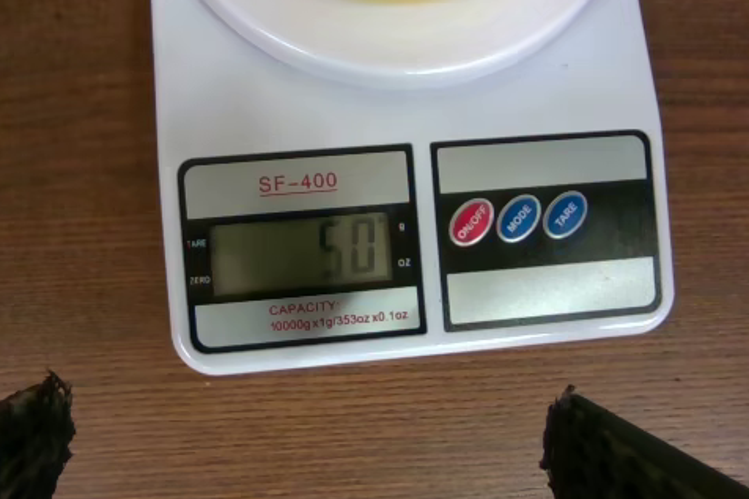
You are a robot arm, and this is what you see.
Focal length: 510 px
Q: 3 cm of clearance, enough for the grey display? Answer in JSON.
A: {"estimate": true}
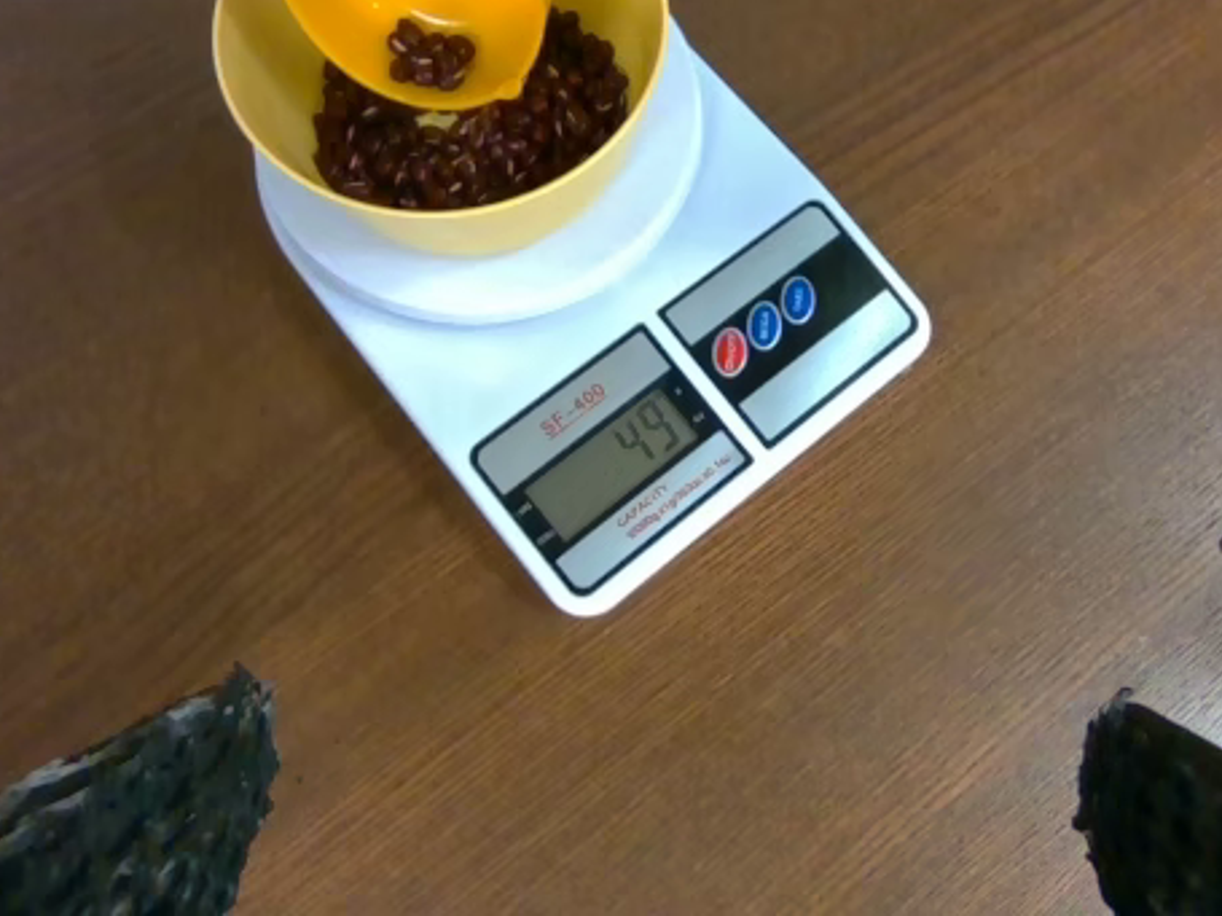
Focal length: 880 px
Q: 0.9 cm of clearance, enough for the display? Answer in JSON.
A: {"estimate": false}
